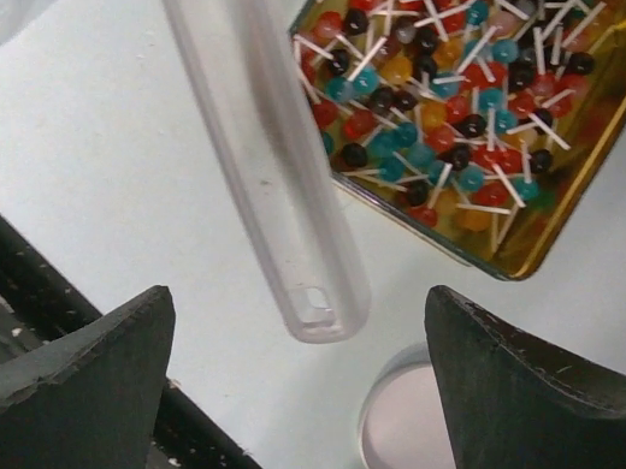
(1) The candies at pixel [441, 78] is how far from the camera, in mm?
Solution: about 283 mm
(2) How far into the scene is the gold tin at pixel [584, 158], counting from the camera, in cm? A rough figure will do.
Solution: about 28 cm
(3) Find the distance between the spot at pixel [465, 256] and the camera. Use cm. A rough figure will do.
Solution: about 27 cm
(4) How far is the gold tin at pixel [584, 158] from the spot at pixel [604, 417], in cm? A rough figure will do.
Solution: about 26 cm
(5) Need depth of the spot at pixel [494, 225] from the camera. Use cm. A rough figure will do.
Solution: about 31 cm
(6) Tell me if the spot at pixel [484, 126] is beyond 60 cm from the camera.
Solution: no
